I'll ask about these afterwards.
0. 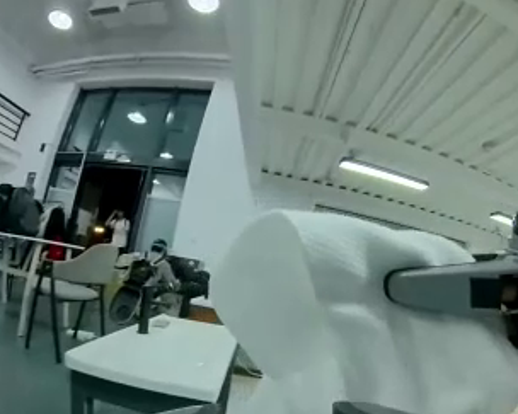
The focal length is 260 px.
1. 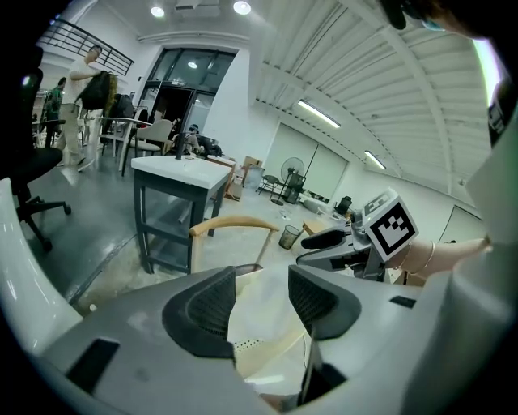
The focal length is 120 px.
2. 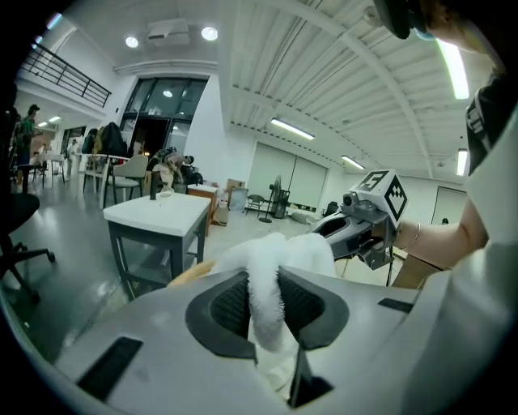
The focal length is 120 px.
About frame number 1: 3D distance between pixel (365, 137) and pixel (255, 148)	3.63 m
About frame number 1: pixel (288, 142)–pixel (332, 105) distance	2.08 m
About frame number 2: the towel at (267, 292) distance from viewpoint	0.09 m
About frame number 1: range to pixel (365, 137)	2.74 m
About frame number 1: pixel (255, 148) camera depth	4.04 m
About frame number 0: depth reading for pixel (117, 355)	0.56 m
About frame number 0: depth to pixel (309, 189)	4.89 m
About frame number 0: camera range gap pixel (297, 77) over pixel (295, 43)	0.41 m
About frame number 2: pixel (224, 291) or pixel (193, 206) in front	Pixel (224, 291)
